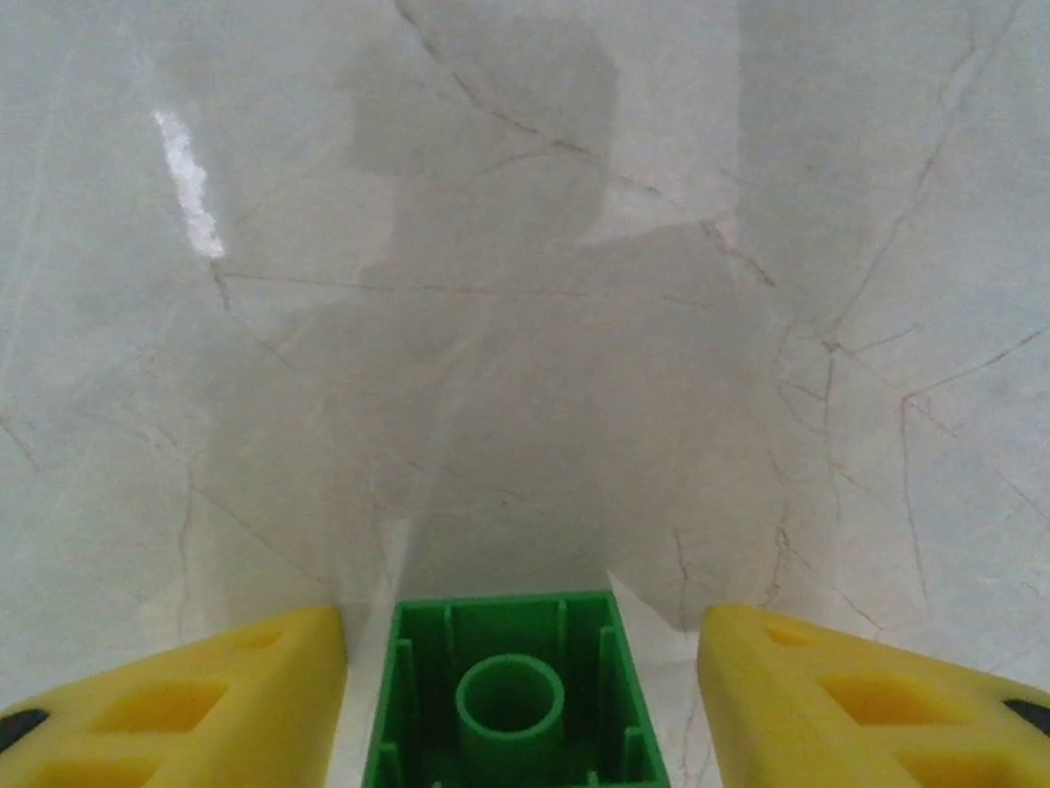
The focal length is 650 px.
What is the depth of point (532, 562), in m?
0.09
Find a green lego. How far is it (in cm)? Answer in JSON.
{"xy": [509, 690], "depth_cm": 8.4}
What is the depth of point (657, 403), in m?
0.08
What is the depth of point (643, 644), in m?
0.10
